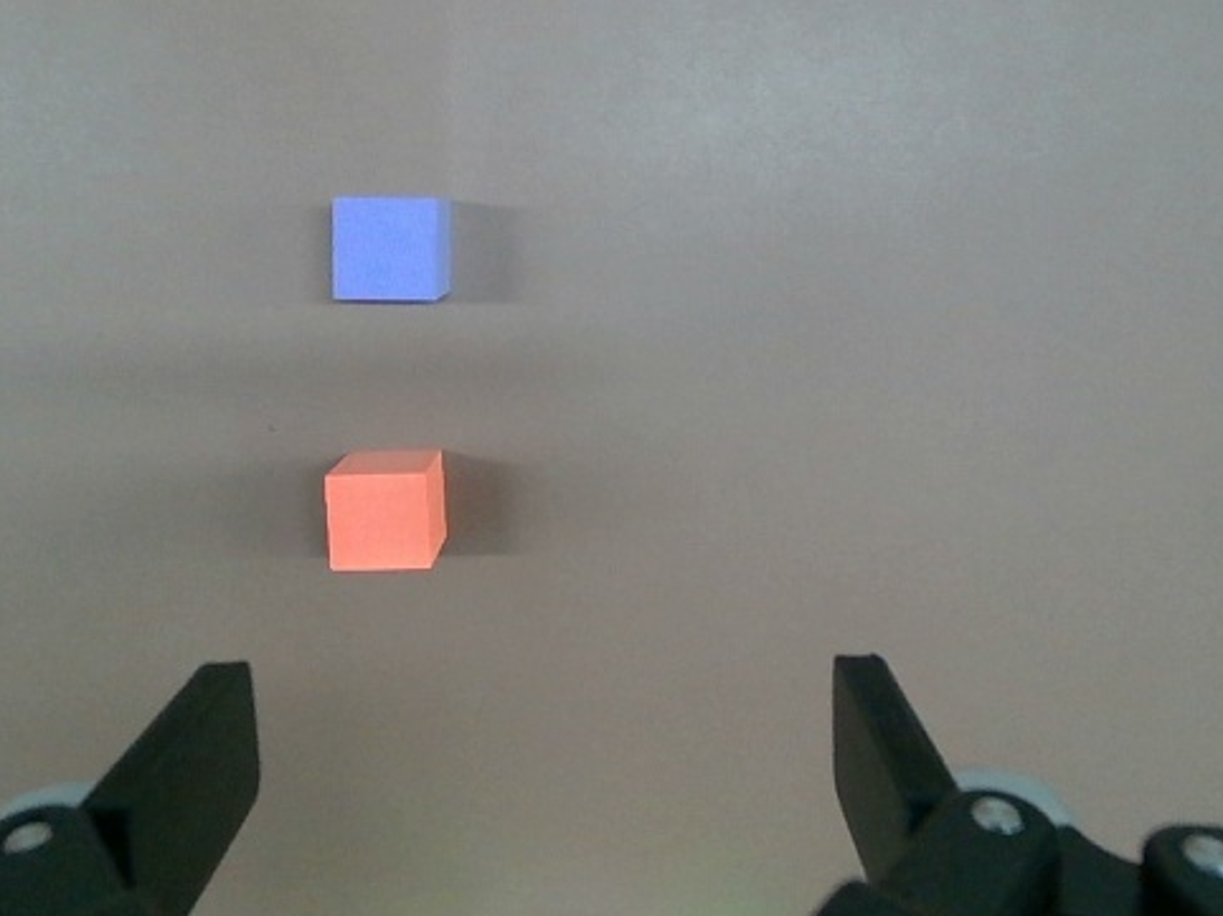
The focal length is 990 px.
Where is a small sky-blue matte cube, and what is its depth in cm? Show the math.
Position in the image: (392, 239)
Edges: (392, 196), (392, 300)
Apparent span = 300 - 196 = 104 px
True span ≈ 6.0 cm
Depth = focal length × true span / apparent span = 990 × 6.0 / 104 = 57.1 cm
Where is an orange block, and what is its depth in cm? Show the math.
Position in the image: (386, 493)
Edges: (385, 452), (385, 569)
Apparent span = 569 - 452 = 117 px
True span ≈ 7.1 cm
Depth = focal length × true span / apparent span = 990 × 7.1 / 117 = 60.1 cm
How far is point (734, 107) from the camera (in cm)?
62.2
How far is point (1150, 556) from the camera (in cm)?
65.7
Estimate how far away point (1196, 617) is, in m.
0.66
